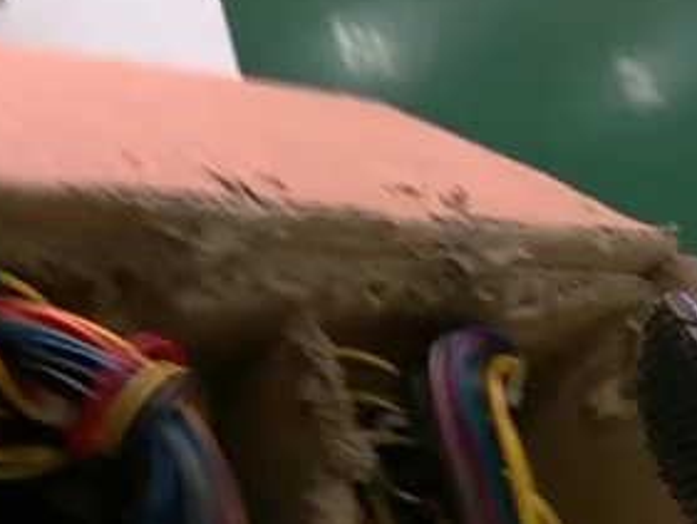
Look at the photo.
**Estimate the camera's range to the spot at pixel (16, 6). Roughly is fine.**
About 54 cm.

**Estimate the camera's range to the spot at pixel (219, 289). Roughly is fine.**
About 21 cm.

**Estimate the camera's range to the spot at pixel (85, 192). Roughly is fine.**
About 19 cm.

